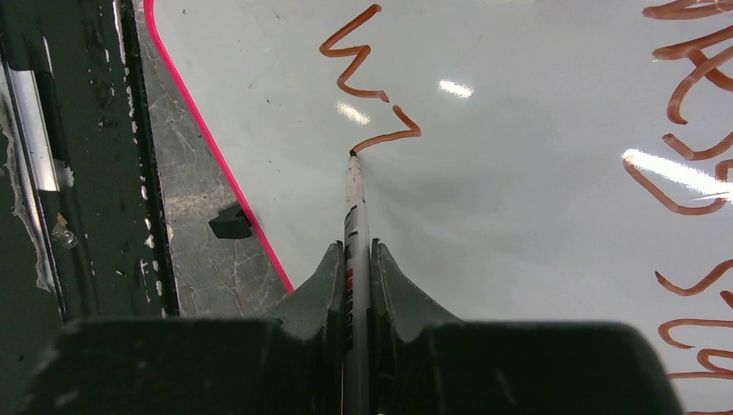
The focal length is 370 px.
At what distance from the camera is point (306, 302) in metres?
0.09

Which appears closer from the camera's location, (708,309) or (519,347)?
(519,347)

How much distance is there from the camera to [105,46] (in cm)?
21.5

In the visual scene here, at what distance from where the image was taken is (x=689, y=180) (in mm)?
127

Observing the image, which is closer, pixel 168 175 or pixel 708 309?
pixel 708 309

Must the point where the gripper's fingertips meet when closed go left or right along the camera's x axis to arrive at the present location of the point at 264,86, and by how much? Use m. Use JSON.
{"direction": "left", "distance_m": 0.048}

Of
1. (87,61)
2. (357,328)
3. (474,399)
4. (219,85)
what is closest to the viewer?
(474,399)

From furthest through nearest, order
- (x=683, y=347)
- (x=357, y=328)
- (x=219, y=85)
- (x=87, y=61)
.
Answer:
(x=87, y=61), (x=219, y=85), (x=683, y=347), (x=357, y=328)

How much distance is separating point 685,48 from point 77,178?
29.9 centimetres

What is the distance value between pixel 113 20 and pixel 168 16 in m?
0.05

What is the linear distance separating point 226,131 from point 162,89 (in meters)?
0.06

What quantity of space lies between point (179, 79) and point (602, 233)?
8.59 inches

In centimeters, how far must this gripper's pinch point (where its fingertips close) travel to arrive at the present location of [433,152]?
5.3

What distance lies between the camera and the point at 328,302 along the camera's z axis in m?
0.09

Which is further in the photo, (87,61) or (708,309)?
(87,61)

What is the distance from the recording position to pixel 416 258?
192mm

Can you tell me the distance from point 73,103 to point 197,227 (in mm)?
101

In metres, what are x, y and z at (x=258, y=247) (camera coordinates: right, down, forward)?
(-0.075, 0.027, 0.263)

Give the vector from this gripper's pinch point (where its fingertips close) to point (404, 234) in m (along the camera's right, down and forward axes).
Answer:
(0.021, -0.004, 0.038)

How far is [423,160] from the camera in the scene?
0.17 metres

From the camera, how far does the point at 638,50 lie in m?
0.12

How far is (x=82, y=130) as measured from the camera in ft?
0.73

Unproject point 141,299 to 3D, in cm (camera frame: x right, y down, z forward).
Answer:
(-15.3, 6.2, 25.4)

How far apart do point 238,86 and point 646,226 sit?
190 mm

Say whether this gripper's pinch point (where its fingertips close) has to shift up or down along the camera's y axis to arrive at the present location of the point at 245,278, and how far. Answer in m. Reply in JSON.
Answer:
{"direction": "down", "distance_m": 0.033}

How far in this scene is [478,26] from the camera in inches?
5.18

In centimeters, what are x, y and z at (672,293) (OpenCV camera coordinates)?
(12.2, 3.3, 14.7)
